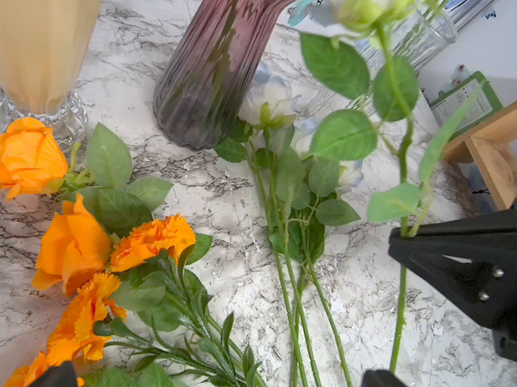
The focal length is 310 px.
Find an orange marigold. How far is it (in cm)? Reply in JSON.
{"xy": [168, 234], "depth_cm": 24.2}
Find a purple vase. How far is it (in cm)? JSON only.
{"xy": [202, 87], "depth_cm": 31.3}
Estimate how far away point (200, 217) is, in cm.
35.8
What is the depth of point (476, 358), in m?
0.460
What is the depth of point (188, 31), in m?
0.298
